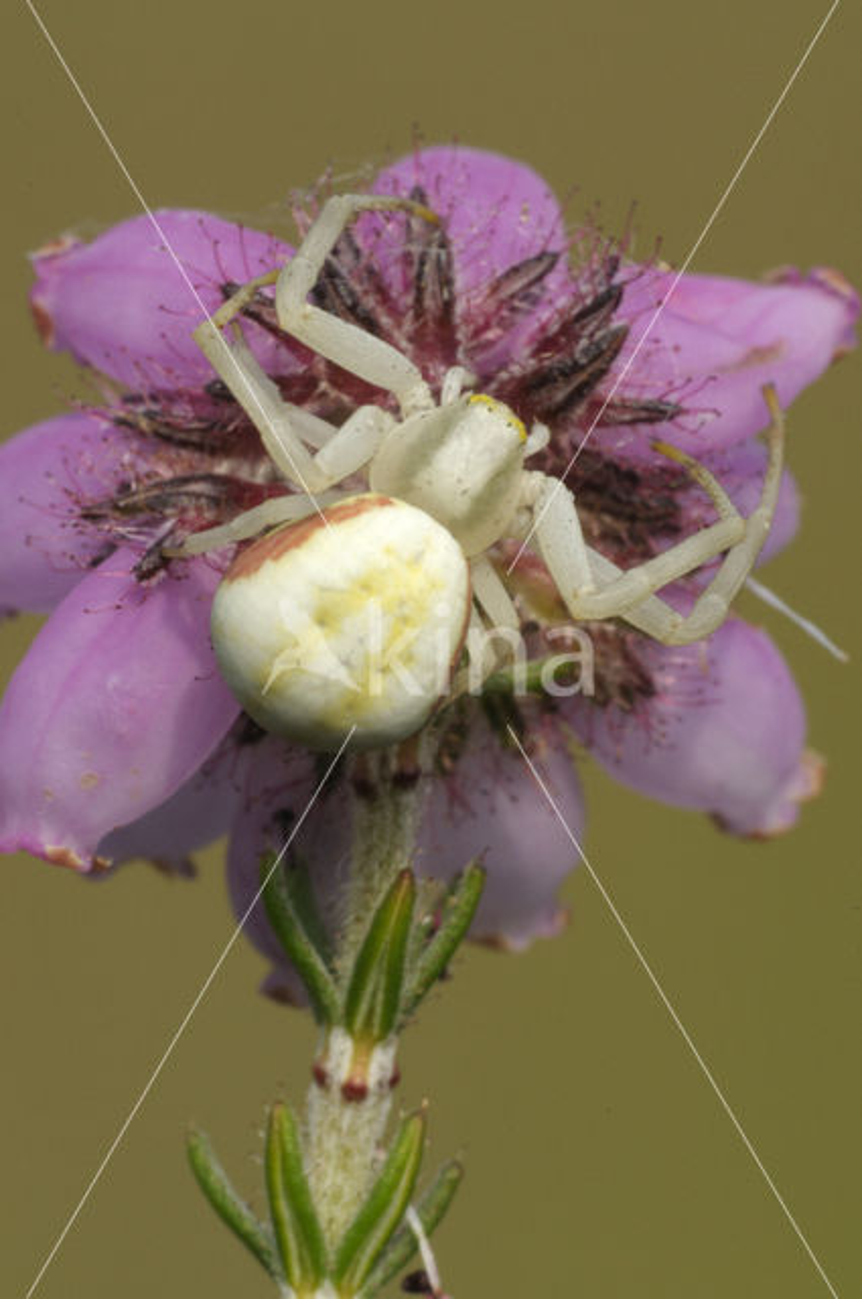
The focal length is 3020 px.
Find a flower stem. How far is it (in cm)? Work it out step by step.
Pixel: (339, 1054)
Opposite edges: (331, 1237), (392, 749)
Span in the image = √((392 − 331)² + (1237 − 749)²) = 492 px
True span ≈ 1.1 cm
Depth = focal length × true span / span in the image = 3020 × 1.1 / 492 = 6.8 cm
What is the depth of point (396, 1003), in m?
0.068
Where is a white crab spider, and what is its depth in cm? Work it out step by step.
Pixel: (449, 482)
Opposite edges: (199, 342), (723, 609)
Span in the image = √((723 − 199)² + (609 − 342)²) = 588 px
True span ≈ 1.3 cm
Depth = focal length × true span / span in the image = 3020 × 1.3 / 588 = 6.7 cm
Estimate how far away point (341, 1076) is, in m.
0.068
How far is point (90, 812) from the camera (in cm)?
6.7
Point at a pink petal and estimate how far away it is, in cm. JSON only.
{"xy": [151, 295], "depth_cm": 7.0}
